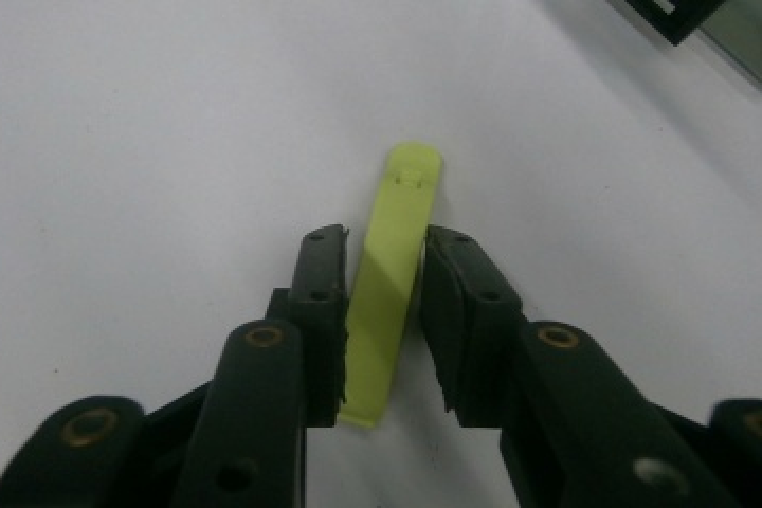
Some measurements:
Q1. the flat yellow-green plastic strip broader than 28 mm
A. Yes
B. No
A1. B. No

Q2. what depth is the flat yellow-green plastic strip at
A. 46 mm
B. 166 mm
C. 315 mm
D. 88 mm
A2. D. 88 mm

